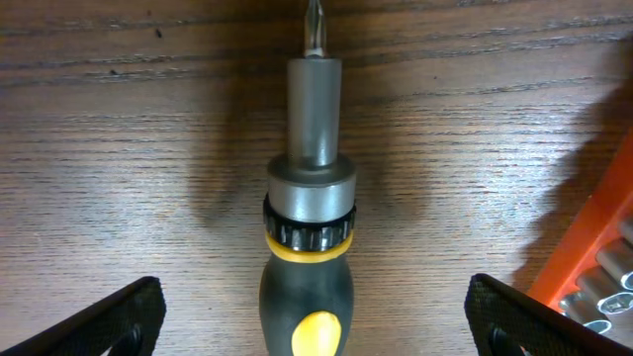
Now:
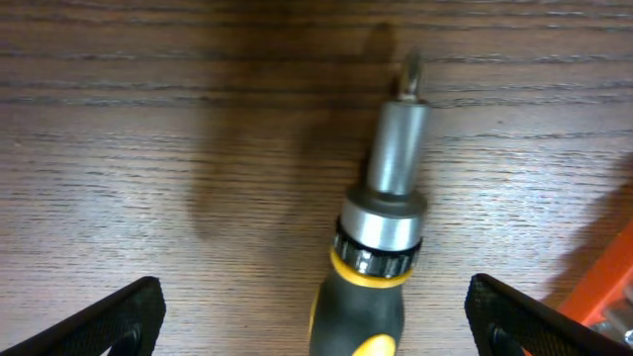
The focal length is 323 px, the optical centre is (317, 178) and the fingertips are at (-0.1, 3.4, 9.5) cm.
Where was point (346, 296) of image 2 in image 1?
[283, 274]
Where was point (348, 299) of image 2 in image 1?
[285, 277]
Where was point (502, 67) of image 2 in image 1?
[427, 14]
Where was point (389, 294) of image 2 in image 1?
[326, 268]
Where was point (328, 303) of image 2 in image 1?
[270, 283]
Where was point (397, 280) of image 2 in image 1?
[331, 253]
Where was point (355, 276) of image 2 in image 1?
[286, 252]
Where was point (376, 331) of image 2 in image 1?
[314, 309]
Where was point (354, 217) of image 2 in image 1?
[276, 190]
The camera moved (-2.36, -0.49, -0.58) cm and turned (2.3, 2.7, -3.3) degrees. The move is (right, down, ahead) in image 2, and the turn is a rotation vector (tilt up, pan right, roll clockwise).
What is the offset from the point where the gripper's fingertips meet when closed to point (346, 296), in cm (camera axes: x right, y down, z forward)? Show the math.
In image 1: (283, 274)
Lens distortion: small
Without the rotation = (283, 274) rotated by (-2.3, -2.7, 3.3) degrees = (261, 286)
Shift in x = 261 - 346 = -85 px
Pixels from centre = 261 - 317 = -56 px
Depth = (focal length * move right - pixels from centre * move ahead) / shift = (323 * (-2.36) - (-56) * (-0.58)) / (-85) = (-762.28 - 32.48) / (-85) = -794.76 / (-85) = 9.4 cm
Right of the camera = (x - centre x) * depth / focal length = (346 - 317) * 9.4 / 323 = 0.8 cm
Down from the camera = (y - centre y) * depth / focal length = (296 - 178) * 9.4 / 323 = 3.4 cm
Offset = (right, down, depth) - fingertips = (0.8, 3.4, 9.4) - (-0.1, 3.4, 9.5) = (0.9, 0.0, -0.1) cm
Between the fingers? yes
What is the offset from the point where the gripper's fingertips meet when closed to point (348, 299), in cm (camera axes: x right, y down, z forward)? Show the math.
In image 1: (285, 277)
Lens distortion: small
Without the rotation = (285, 277) rotated by (-2.3, -2.7, 3.3) degrees = (263, 290)
Shift in x = 263 - 348 = -85 px
Pixels from centre = 263 - 317 = -54 px
Depth = (focal length * move right - pixels from centre * move ahead) / shift = (323 * (-2.36) - (-54) * (-0.58)) / (-85) = (-762.28 - 31.32) / (-85) = -793.6 / (-85) = 9.3 cm
Right of the camera = (x - centre x) * depth / focal length = (348 - 317) * 9.3 / 323 = 0.9 cm
Down from the camera = (y - centre y) * depth / focal length = (299 - 178) * 9.3 / 323 = 3.5 cm
Offset = (right, down, depth) - fingertips = (0.9, 3.5, 9.3) - (-0.1, 3.4, 9.5) = (1.0, 0.1, -0.2) cm
Between the fingers? yes
